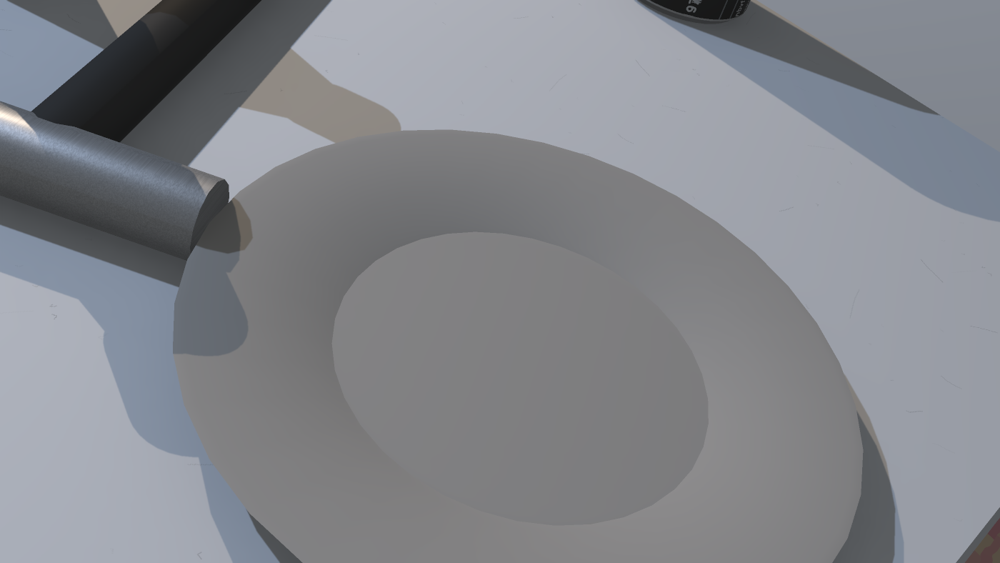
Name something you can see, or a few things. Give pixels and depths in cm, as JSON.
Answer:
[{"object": "plate", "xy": [508, 365], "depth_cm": 30.7}]

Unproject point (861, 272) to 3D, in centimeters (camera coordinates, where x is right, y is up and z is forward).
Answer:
(14.0, 0.3, 39.6)

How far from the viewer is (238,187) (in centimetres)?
34.3

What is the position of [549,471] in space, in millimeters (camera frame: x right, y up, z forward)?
(14, -53, 281)

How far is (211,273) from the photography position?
291mm

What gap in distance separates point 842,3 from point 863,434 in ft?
2.077

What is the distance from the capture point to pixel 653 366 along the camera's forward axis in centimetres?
32.2

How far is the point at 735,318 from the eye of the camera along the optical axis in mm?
340

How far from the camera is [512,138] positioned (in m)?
0.378

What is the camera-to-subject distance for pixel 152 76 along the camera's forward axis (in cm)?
34.2

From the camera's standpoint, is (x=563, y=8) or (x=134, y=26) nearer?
(x=134, y=26)

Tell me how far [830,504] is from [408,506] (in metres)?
0.119

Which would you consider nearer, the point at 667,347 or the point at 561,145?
the point at 667,347

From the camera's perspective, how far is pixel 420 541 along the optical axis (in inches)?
9.72

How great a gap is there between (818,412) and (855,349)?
2.29 inches

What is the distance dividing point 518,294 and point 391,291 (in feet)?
0.137

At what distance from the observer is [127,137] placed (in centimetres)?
34.7

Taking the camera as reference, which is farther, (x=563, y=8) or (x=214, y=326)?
(x=563, y=8)
